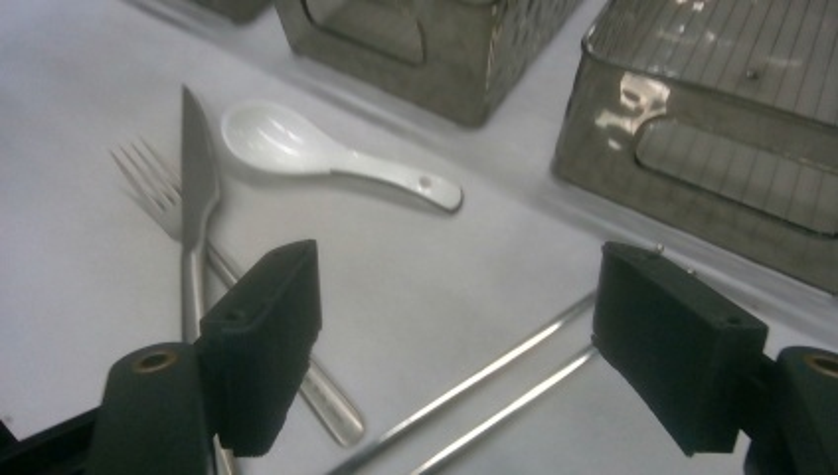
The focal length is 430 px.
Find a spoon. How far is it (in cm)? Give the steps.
Location: (327, 153)
Opposite edges: (221, 119), (454, 212)
Span in the image = √((454 - 221)² + (212 - 119)²) = 251 px
True span ≈ 14.1 cm
Depth = focal length · true span / span in the image = 430 · 14.1 / 251 = 24.2 cm
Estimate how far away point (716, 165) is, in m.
0.19
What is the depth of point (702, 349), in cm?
6.9
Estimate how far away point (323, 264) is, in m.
0.21
